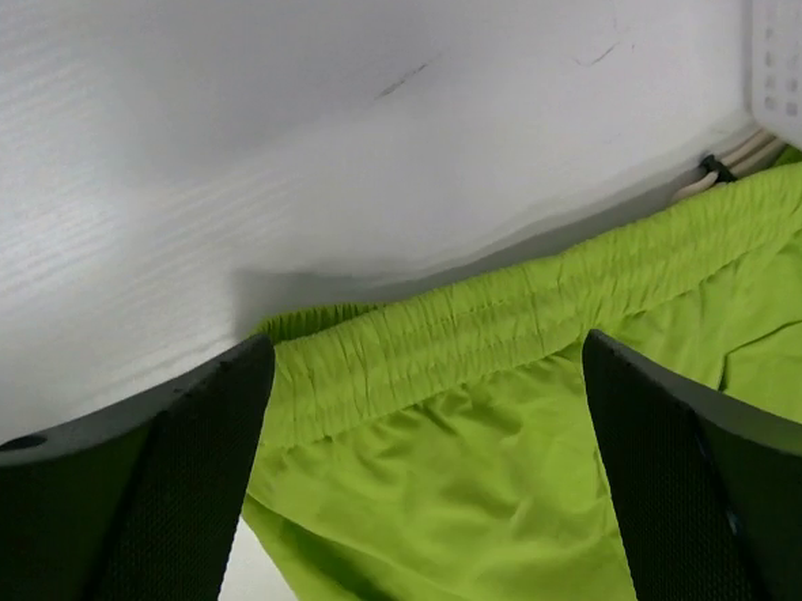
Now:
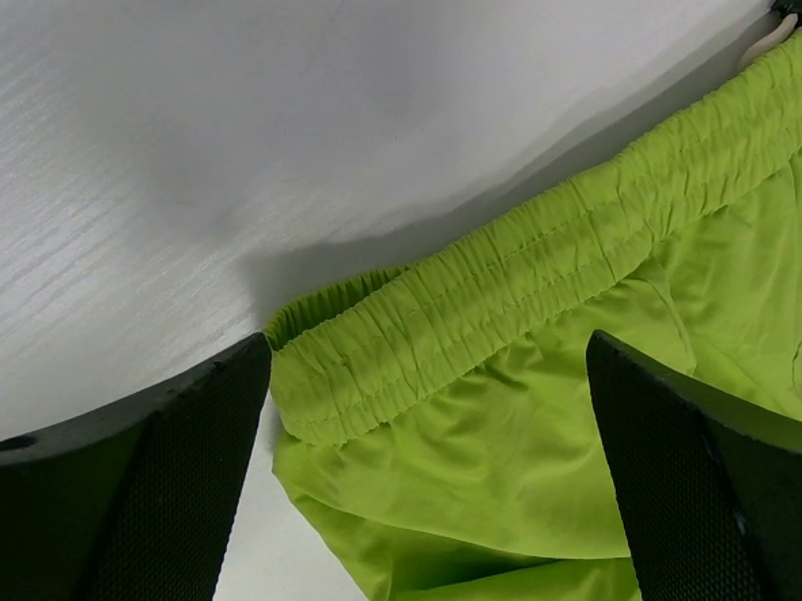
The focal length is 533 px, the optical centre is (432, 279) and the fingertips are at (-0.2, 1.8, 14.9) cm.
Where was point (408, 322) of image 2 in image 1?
[367, 353]
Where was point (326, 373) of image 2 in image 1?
[293, 381]
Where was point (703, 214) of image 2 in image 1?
[625, 314]
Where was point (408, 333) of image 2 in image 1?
[365, 362]
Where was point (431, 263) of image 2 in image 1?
[396, 307]
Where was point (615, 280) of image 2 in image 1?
[544, 354]
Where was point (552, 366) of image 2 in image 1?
[480, 417]
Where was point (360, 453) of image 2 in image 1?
[301, 460]
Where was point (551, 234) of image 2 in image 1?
[498, 305]
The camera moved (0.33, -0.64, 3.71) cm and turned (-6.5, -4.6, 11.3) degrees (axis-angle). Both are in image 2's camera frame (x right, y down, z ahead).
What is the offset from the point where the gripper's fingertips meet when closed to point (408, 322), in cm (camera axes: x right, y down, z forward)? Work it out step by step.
Match in image 1: (367, 353)
Lens distortion: small
Corrected for the turn = (367, 353) rotated by (6.5, 4.6, -11.3) degrees = (420, 299)
Parallax in y = 299 - 322 = -23 px
Pixels from centre = 299 - 279 = 20 px
Depth = (focal length * move down - pixels from centre * move ahead) / parallax = (533 * (-0.64) - 20 * 3.71) / (-23) = (-341.12 - 74.2) / (-23) = -415.32 / (-23) = 18.1 cm
Right of the camera = (x - centre x) * depth / focal length = (408 - 432) * 18.1 / 533 = -0.8 cm
Down from the camera = (y - centre y) * depth / focal length = (322 - 279) * 18.1 / 533 = 1.5 cm
Offset = (right, down, depth) - fingertips = (-0.8, 1.5, 18.1) - (-0.2, 1.8, 14.9) = (-0.6, -0.3, 3.2) cm
Would the fingertips close on that exact spot? no
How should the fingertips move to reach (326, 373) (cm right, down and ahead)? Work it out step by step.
Match in image 1: (293, 381)
Lens distortion: small
Corrected for the turn = (293, 381) rotated by (6.5, 4.6, -11.3) degrees = (356, 339)
Parallax in y = 339 - 373 = -34 px
Pixels from centre = 339 - 279 = 60 px
Depth = (focal length * move down - pixels from centre * move ahead) / parallax = (533 * (-0.64) - 60 * 3.71) / (-34) = (-341.12 - 222.6) / (-34) = -563.72 / (-34) = 16.6 cm
Right of the camera = (x - centre x) * depth / focal length = (326 - 432) * 16.6 / 533 = -3.3 cm
Down from the camera = (y - centre y) * depth / focal length = (373 - 279) * 16.6 / 533 = 2.9 cm
Offset = (right, down, depth) - fingertips = (-3.3, 2.9, 16.6) - (-0.2, 1.8, 14.9) = (-3.1, 1.1, 1.7) cm
Would the fingertips close on that exact spot? no
